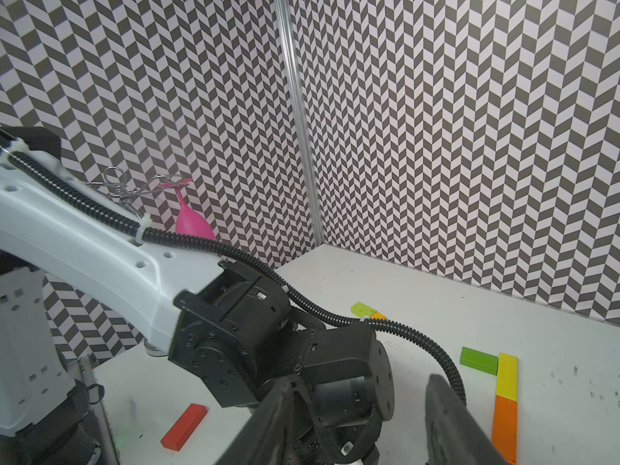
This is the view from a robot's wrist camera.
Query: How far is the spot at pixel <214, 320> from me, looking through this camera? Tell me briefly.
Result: The depth is 17.0 centimetres.
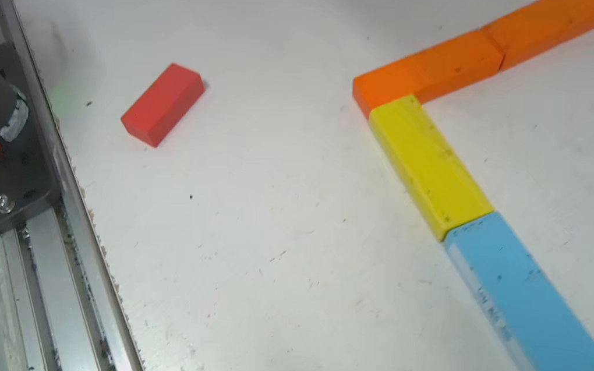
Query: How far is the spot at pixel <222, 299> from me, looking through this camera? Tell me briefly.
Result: The depth is 21.1 centimetres.
